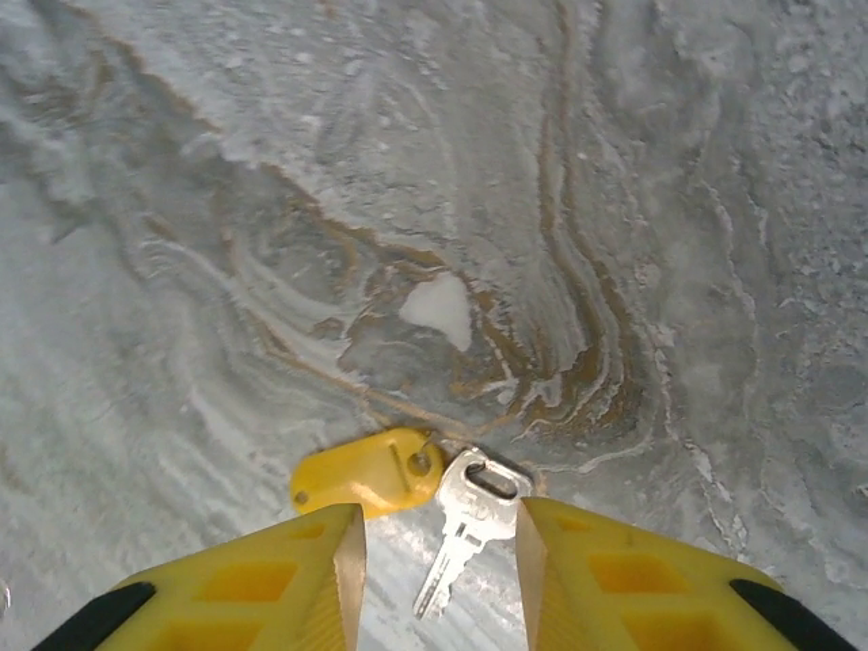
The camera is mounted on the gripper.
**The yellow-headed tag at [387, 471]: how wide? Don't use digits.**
two centimetres

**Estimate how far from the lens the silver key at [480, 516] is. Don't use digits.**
fourteen centimetres

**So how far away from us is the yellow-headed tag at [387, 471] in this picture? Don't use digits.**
fifteen centimetres

